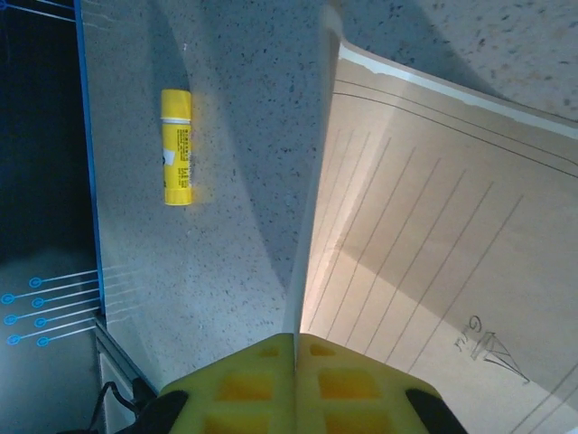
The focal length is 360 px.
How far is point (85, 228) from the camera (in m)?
0.63
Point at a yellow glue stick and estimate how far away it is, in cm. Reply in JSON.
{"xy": [175, 101], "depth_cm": 30.2}
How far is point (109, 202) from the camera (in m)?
0.53
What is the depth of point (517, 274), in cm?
14.1
